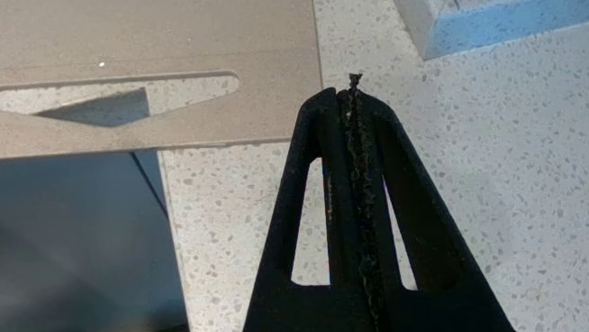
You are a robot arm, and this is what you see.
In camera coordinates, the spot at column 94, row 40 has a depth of thirty-five centimetres.
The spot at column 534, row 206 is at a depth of thirty-one centimetres.
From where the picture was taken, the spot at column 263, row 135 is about thirty-three centimetres away.
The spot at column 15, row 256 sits fifty centimetres from the camera.
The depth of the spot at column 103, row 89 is thirty-four centimetres.
